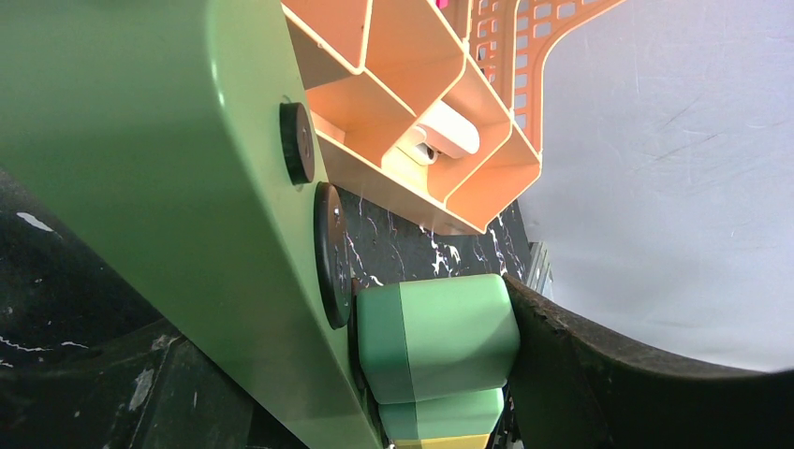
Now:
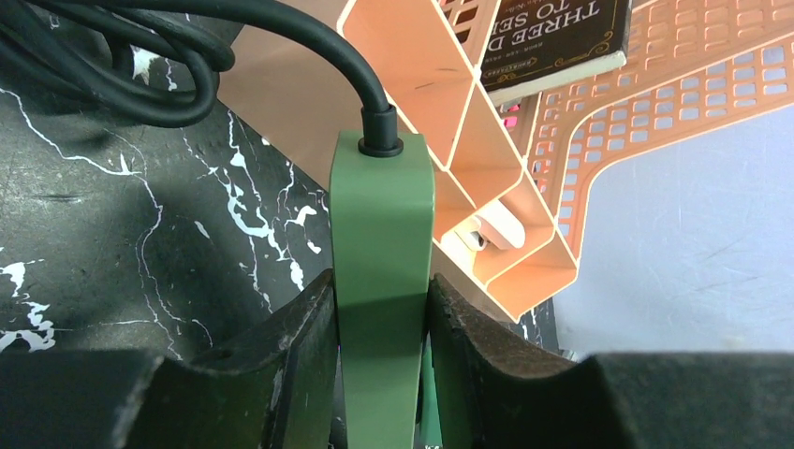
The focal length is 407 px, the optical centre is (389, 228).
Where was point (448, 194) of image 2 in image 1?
[378, 103]
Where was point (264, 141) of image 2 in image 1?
hidden
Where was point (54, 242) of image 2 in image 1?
out of view
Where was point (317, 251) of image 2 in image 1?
hidden
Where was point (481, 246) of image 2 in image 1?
[432, 159]
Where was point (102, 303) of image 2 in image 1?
out of view
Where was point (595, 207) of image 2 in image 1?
[548, 89]
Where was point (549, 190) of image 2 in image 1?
[499, 78]
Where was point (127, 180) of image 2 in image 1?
out of view
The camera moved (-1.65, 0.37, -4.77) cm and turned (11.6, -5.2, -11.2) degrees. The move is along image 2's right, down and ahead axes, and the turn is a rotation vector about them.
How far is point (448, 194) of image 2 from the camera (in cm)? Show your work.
Same point in image 1: (378, 103)
Lens distortion: small
Corrected for the turn = (378, 103) rotated by (-11.6, 5.2, 11.2) degrees = (430, 192)
Shift in x = 430 − 448 = -18 px
Pixels from centre = 430 − 389 = 41 px
Depth = (focal length × move right − pixels from centre × move ahead) / shift = (407 × (-1.65) − 41 × (-4.77)) / (-18) = (-671.55 − (-195.57)) / (-18) = -475.98 / (-18) = 26.4 cm
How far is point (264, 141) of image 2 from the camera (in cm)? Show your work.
Same point in image 1: hidden, so can't triangulate
Depth ≈ 21.6 cm
